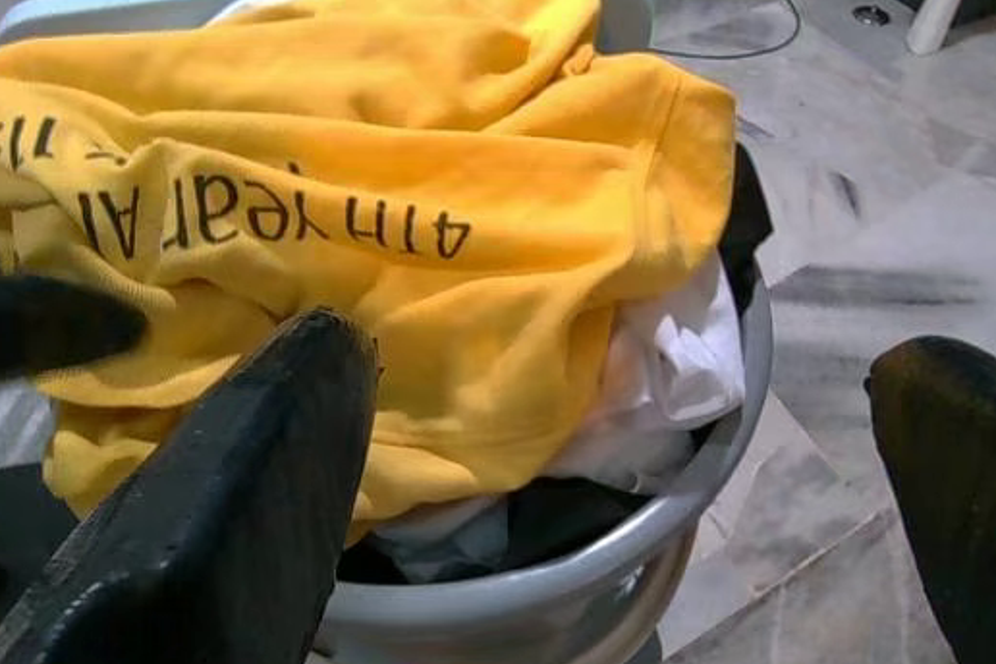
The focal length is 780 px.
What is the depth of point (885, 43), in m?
1.52
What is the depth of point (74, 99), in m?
0.29
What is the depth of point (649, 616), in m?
0.39
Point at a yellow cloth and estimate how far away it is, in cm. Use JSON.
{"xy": [410, 149], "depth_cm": 29.0}
